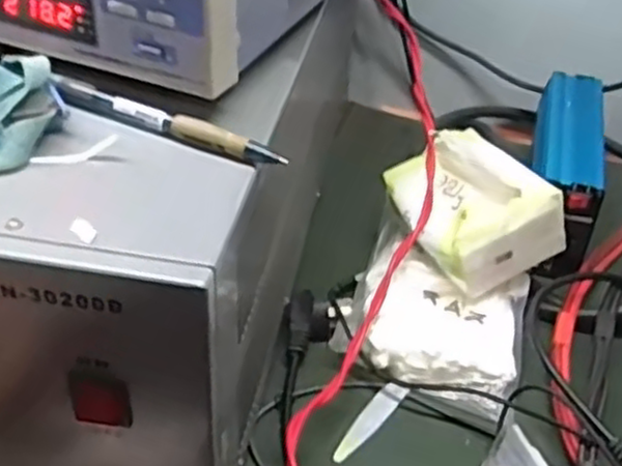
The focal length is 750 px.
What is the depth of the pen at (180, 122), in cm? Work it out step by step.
Edge pixels: (54, 84), (289, 163)
True size parallel to the image plane ≈ 12.0 cm
Size in pixels = √((289 - 54)² + (163 - 84)²) = 248 px
Distance from the camera = focal length × true size / size in pixels = 750 × 12.0 / 248 = 36.3 cm
